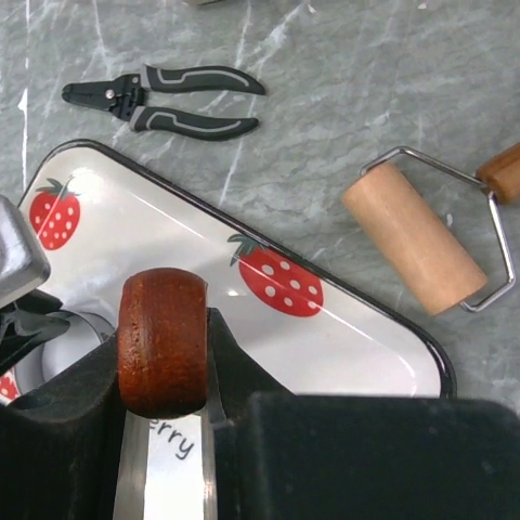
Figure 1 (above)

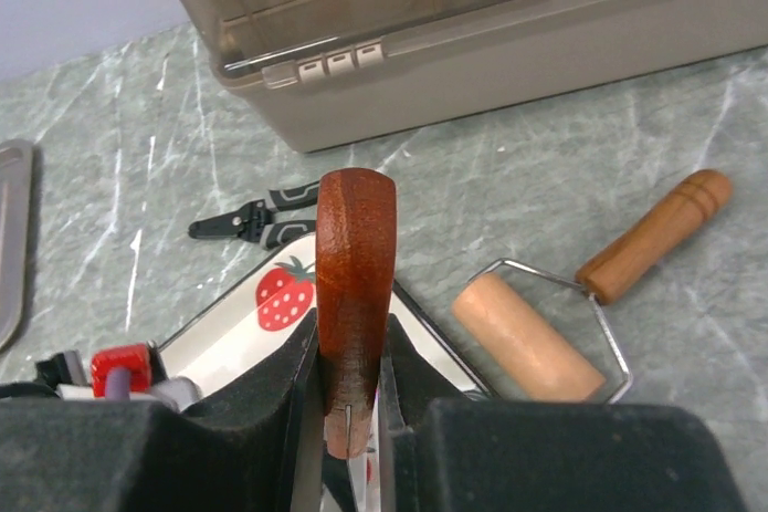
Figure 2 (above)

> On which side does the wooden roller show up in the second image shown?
right
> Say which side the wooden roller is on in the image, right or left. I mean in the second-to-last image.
left
